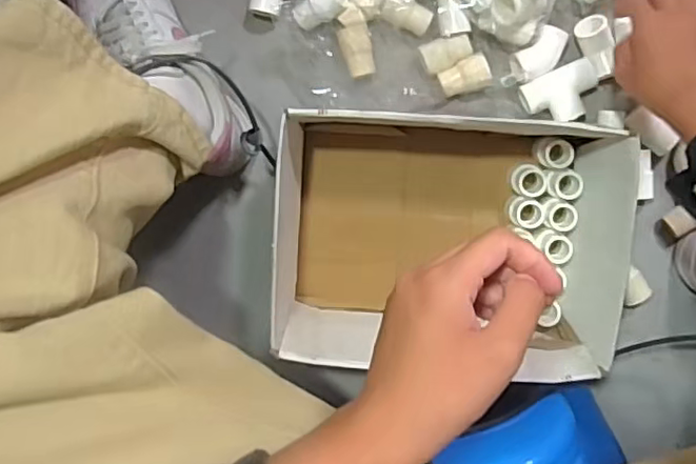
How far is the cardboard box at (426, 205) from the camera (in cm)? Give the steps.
Endpoints: (271, 245), (633, 245)
Actual size ≈ 34.3 cm
Size in pixels = 633 − 271 = 362 px
Focal length ≈ 640 px
Depth = focal length × actual size / size in pixels = 640 × 34.3 / 362 = 60.6 cm
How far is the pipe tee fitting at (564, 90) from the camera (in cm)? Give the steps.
Endpoints: (525, 110), (598, 76)
Actual size ≈ 8.1 cm
Size in pixels = √((598 − 525)² + (110 − 76)²) = 81 px
Depth = focal length × actual size / size in pixels = 640 × 8.1 / 81 = 64.0 cm
